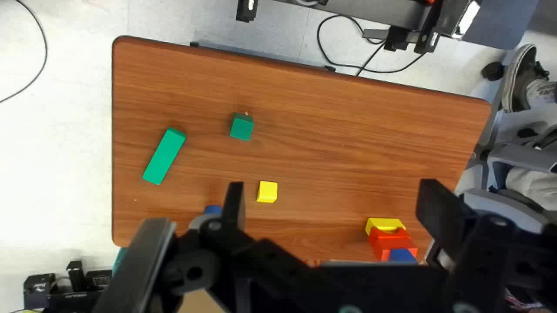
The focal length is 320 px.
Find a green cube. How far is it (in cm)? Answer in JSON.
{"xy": [242, 121], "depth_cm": 45.3}
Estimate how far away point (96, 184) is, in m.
1.25
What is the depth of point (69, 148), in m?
1.18
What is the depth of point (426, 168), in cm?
56.6
